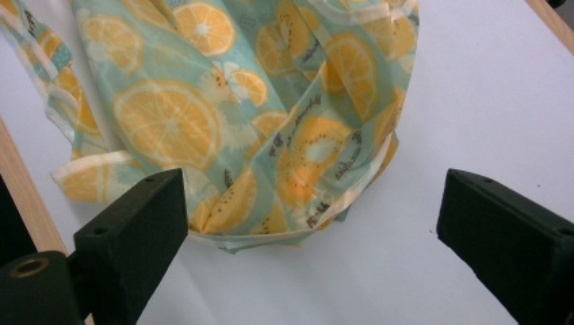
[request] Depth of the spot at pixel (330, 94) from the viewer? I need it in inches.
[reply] 7.4 in
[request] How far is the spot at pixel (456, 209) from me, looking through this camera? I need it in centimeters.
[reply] 8.8 cm
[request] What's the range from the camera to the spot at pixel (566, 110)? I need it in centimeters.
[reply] 29.5 cm
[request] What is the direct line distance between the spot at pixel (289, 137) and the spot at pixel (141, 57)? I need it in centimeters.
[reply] 8.1 cm
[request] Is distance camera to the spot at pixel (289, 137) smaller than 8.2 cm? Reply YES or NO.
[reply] NO
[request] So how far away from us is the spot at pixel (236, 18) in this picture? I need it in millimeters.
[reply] 236 mm
